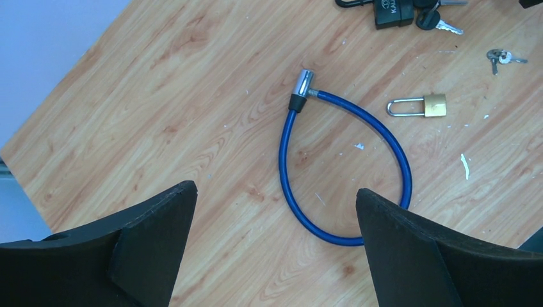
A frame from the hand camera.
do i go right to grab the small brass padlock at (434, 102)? yes
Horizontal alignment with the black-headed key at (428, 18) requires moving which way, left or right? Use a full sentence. The side of the gripper that the black-headed key at (428, 18) is on is the right.
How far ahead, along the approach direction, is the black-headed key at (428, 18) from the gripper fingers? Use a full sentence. Depth-wise, along the approach, the black-headed key at (428, 18) lies in front of the fingers by 310 mm.
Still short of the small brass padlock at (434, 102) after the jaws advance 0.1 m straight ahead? yes
